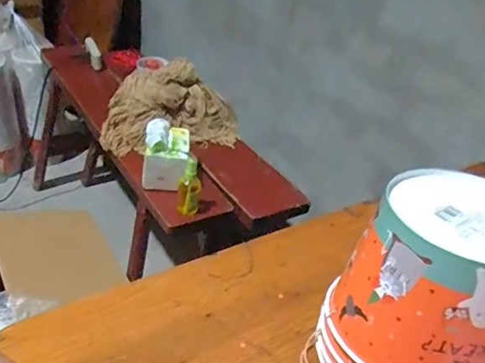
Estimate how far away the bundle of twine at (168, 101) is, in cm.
120.0
